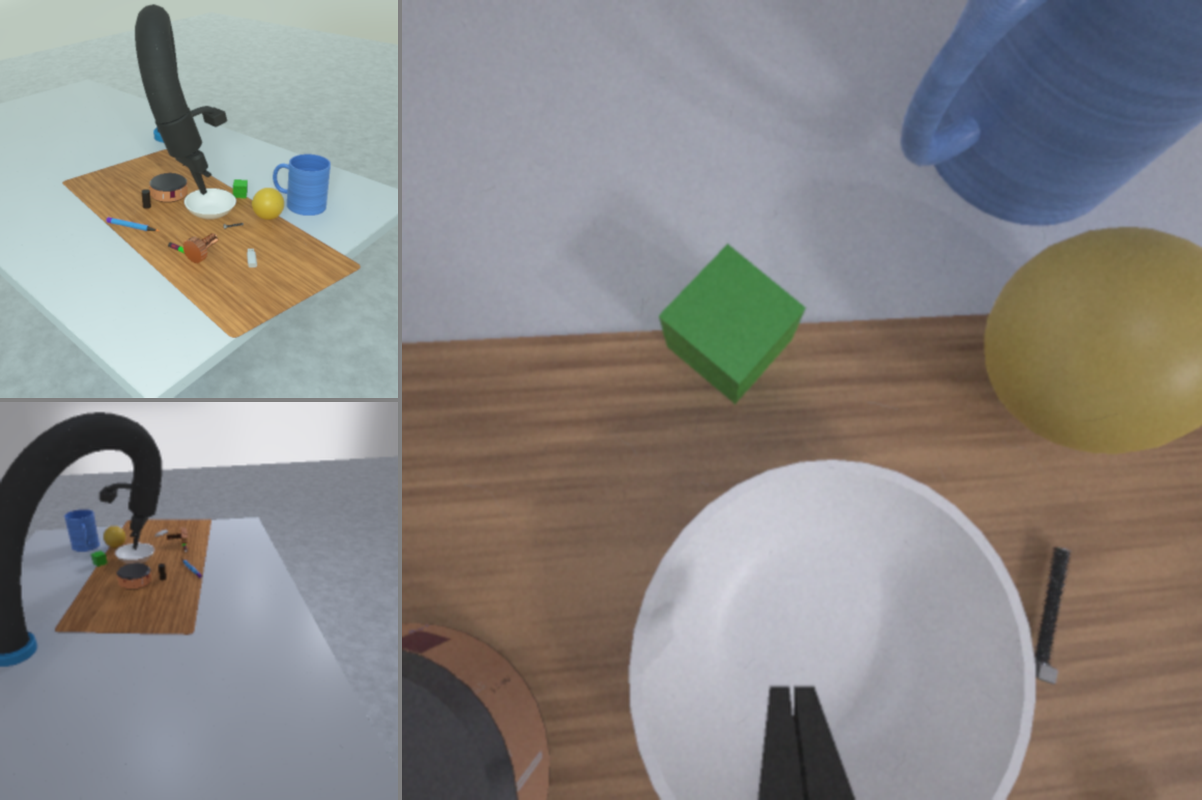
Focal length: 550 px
Find the distance between the bolt @ (1050, 616) and the camera. Roughly is fine. Write numbers in words.

Eighteen centimetres.

How far back from the lens is the bowl @ (839, 621)? Roughly is fine. Write numbers in words.

Seventeen centimetres.

I'd like the distance from the camera to the mug @ (1078, 94). Roughly is fine. Write numbers in words.

Sixteen centimetres.

Next, the distance between the mug @ (1078, 94) and the block @ (730, 322). Roughly is fine. Write numbers in words.

Twelve centimetres.

I'd like the distance from the camera to the block @ (730, 322). Roughly is fine. Write numbers in words.

Sixteen centimetres.

Is the spot at (1033, 104) nearer than 11 centimetres to the camera or not? Reply YES or NO.

NO.

